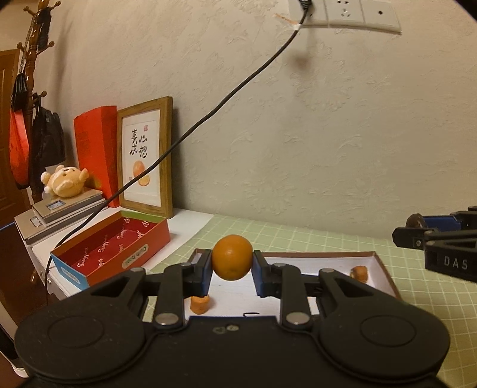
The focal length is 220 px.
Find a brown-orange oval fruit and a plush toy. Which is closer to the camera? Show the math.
Brown-orange oval fruit: pixel (232, 251), depth ~ 14.5 cm
Plush toy: pixel (67, 182), depth ~ 63.6 cm
Depths: 14.5 < 63.6
Closer: brown-orange oval fruit
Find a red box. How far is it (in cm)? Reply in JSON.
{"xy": [95, 127], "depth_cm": 64.9}
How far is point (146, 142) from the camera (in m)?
0.62
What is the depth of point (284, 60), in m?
0.43
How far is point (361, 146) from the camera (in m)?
0.43
